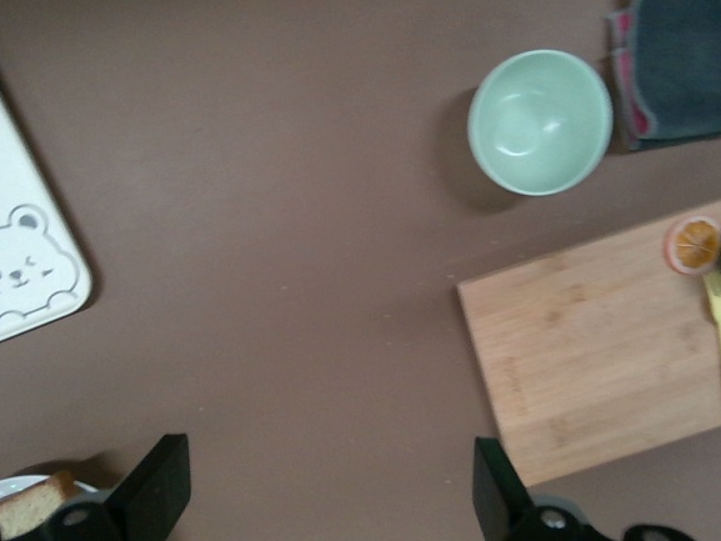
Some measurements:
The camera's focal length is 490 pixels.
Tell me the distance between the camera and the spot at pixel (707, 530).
About 54 cm.

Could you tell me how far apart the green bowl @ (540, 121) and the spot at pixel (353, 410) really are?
About 34 cm.

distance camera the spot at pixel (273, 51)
About 45 cm.

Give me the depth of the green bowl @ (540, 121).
About 45 cm.

